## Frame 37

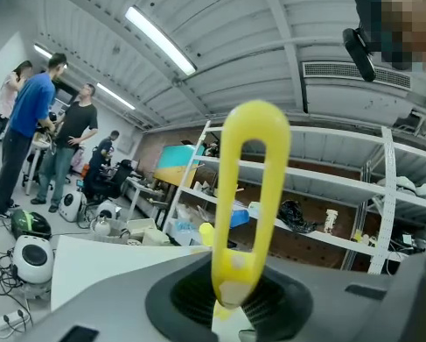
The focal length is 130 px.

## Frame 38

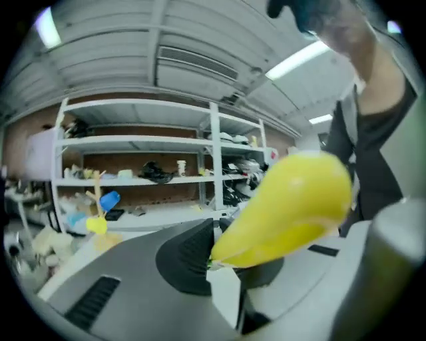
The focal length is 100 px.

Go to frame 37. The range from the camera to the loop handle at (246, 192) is 1.80 metres.
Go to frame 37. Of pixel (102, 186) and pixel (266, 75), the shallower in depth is pixel (266, 75).
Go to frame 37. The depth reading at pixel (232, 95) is 2.34 metres.
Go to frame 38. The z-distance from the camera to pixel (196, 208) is 1.22 metres.
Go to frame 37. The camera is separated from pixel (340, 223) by 0.98 metres.
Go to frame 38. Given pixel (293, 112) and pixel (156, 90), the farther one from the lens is pixel (293, 112).
